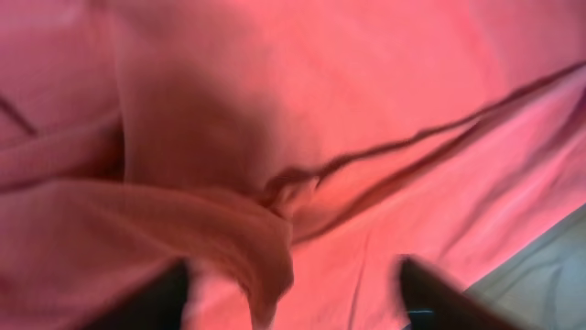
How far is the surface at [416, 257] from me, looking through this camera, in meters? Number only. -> 0.20
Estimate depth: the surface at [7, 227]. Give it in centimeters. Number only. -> 14
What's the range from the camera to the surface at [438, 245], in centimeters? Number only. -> 21
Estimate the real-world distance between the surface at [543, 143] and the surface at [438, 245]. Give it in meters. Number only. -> 0.16
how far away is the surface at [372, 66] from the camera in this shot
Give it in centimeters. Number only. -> 22
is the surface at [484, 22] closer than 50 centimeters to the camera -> yes
